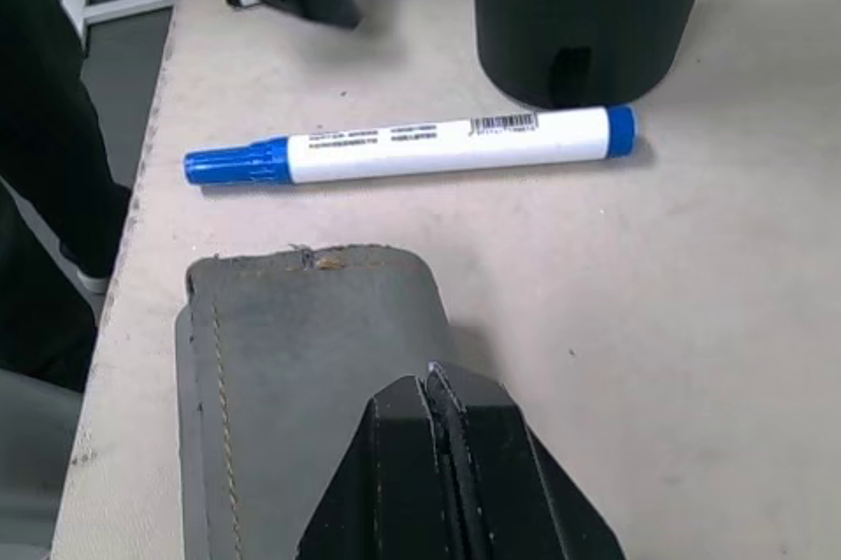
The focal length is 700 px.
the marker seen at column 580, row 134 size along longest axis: 126 mm
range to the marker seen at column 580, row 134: 187 mm
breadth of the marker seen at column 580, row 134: 13 mm
